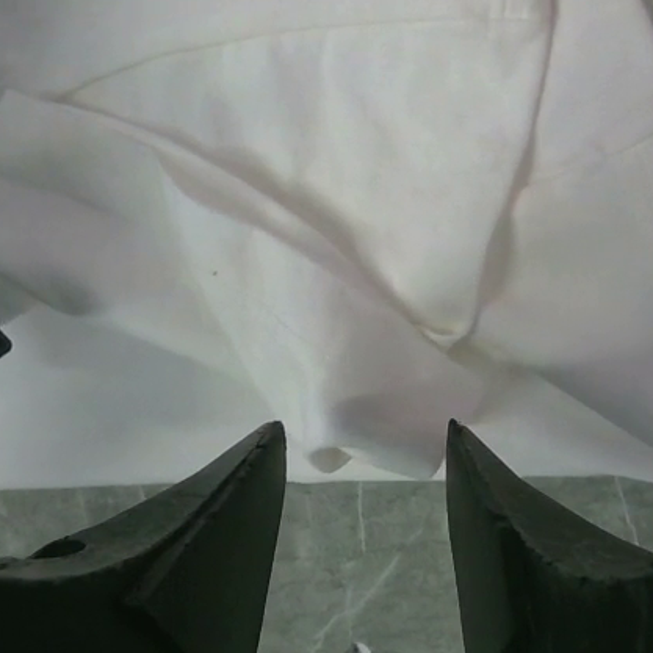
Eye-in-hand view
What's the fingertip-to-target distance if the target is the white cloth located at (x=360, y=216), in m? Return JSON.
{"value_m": 0.07}
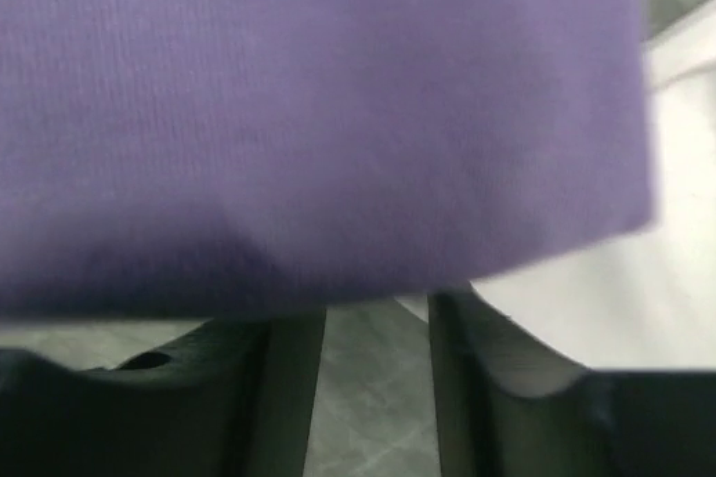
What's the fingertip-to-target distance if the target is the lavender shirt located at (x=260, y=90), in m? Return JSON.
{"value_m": 0.09}
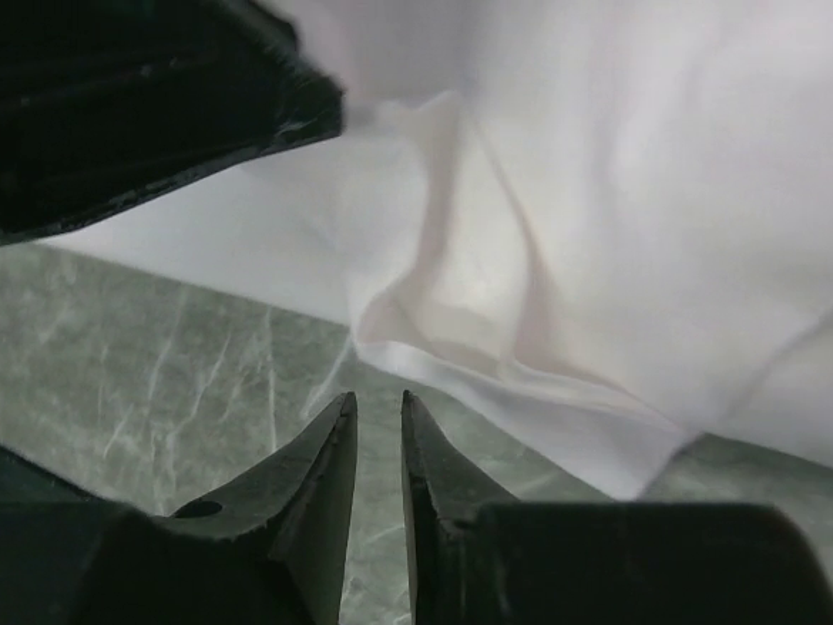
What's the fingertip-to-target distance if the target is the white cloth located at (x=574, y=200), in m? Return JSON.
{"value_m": 0.09}
